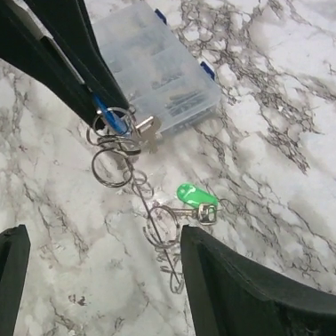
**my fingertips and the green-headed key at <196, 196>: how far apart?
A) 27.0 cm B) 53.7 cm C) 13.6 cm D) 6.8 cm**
A

